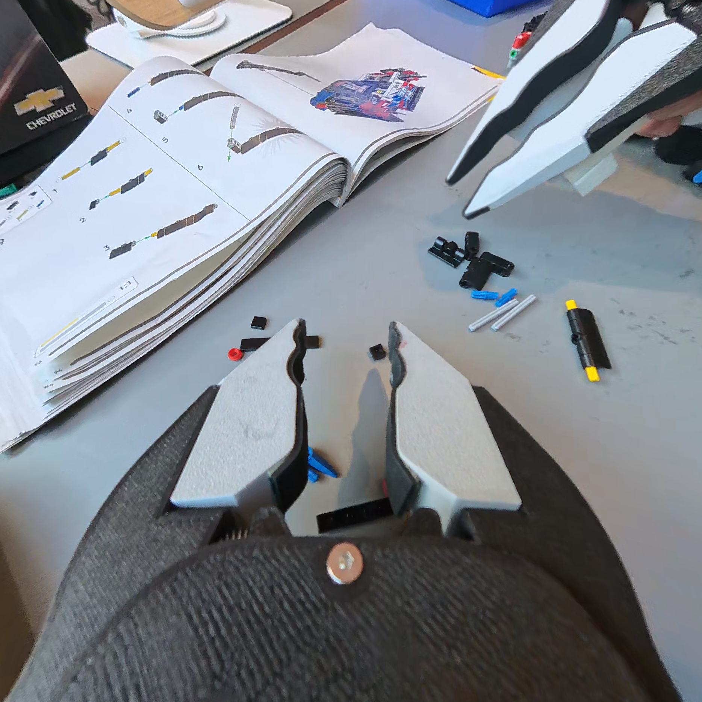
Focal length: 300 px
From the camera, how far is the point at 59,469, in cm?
15.7
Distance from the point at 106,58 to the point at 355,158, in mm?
374
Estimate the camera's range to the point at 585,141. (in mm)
143
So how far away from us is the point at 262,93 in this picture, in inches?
10.3
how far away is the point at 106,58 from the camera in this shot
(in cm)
35.6
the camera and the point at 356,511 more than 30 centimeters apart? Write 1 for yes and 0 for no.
0
